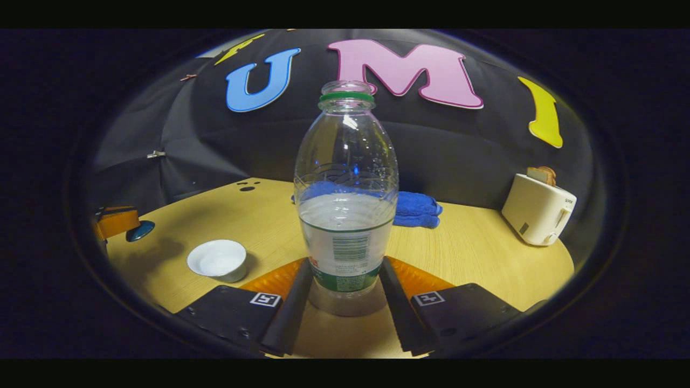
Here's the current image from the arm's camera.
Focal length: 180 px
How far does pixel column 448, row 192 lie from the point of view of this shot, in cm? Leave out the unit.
49.2
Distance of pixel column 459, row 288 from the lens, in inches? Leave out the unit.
3.0
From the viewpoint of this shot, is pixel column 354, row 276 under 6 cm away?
Nope.
